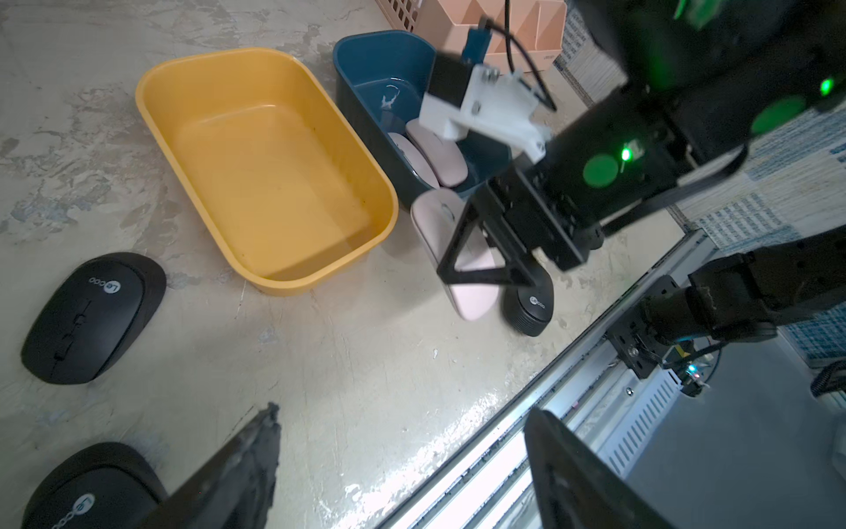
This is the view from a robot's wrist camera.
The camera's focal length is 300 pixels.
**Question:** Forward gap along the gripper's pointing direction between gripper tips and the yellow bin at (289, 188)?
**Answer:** 10.4 inches

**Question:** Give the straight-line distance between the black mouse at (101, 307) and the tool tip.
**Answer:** 10.2 inches

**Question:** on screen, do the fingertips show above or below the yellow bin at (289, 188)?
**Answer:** below

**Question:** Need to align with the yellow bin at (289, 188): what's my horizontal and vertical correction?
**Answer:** left by 5.3 inches, then up by 0.1 inches

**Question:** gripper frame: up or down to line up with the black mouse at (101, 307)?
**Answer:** down

